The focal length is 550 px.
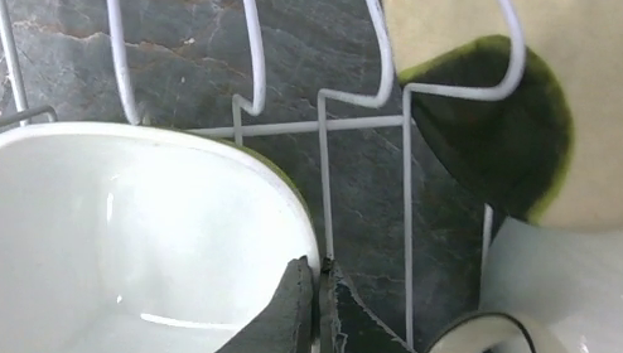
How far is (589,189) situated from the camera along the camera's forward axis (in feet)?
0.436

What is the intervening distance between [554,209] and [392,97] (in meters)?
0.091

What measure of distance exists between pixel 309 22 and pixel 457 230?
104mm

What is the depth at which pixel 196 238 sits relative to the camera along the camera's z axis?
0.182 meters

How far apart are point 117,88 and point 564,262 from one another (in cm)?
16.9

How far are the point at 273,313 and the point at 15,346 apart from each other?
0.335 ft

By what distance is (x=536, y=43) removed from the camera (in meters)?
0.152

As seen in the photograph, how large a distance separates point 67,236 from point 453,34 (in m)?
0.139

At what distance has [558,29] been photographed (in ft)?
0.475

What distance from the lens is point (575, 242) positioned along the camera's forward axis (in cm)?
16.3

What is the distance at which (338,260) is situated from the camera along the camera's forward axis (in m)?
0.231

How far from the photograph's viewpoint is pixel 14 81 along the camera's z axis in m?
0.209

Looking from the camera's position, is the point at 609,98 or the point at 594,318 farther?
the point at 594,318

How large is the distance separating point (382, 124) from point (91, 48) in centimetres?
11.4

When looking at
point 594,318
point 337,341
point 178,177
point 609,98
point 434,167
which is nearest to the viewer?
point 337,341

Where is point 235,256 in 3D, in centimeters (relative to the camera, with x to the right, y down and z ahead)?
(-2.5, 2.7, 18.1)

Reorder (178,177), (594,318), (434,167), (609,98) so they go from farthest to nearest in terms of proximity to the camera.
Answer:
(434,167)
(178,177)
(594,318)
(609,98)

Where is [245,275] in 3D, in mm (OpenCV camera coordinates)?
(-22, 33, 181)

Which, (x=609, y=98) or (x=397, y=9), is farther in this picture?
(x=397, y=9)

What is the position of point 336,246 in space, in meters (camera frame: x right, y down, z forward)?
(0.011, 0.030, 0.230)

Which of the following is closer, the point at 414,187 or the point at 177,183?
the point at 177,183

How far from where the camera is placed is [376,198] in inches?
8.87

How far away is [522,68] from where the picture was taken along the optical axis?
0.155 metres
